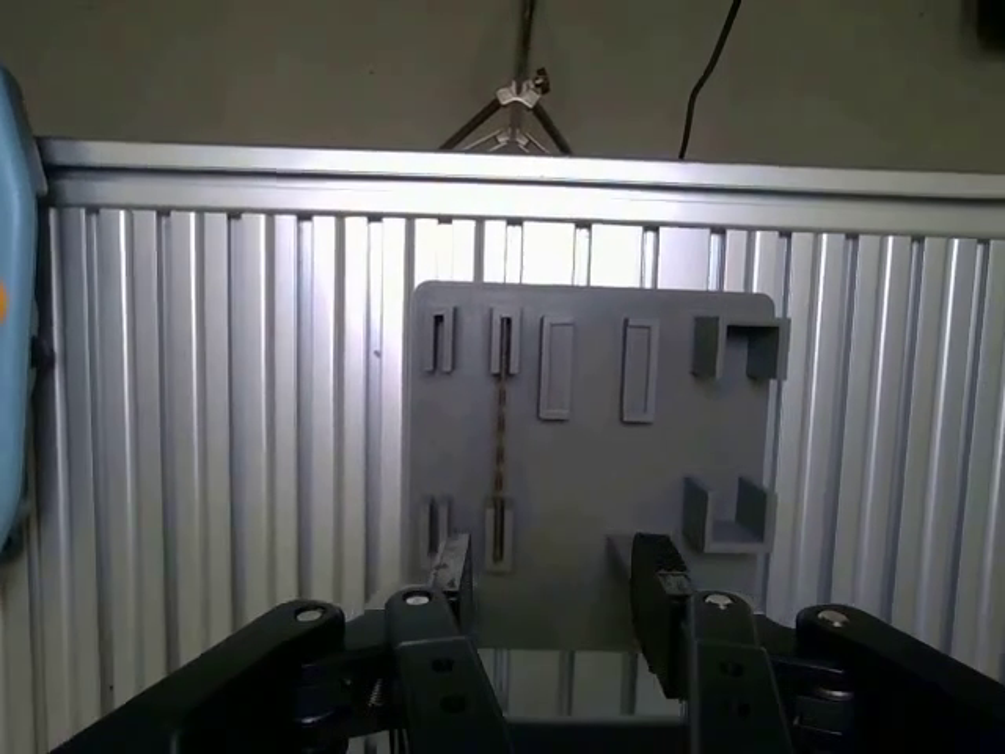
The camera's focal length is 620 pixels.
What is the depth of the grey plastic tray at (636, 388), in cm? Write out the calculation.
Physical size: about 21.3 cm
Opposite edges: (587, 647), (600, 289)
Apparent size = sqrt((600 - 587)^2 + (647 - 289)^2) = 358 px
Distance from the camera = focal length * physical size / apparent size = 620 * 21.3 / 358 = 36.9 cm
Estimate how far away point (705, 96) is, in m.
1.101
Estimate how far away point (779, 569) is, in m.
0.376
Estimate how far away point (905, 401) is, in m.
0.369
